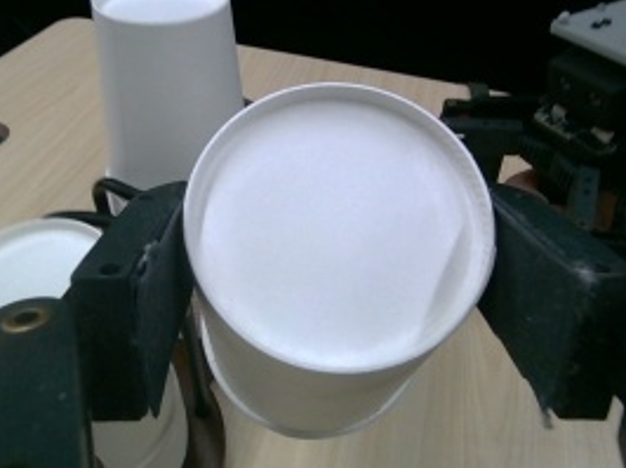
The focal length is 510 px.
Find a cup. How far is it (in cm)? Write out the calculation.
Pixel: (340, 215)
Edges: (197, 282), (492, 230)
Size in the image = √((492 − 197)² + (282 − 230)²) = 300 px
True size ≈ 4.9 cm
Depth = focal length × true size / size in the image = 510 × 4.9 / 300 = 8.3 cm
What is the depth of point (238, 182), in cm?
9.0
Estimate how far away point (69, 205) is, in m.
0.392
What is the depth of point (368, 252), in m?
0.086
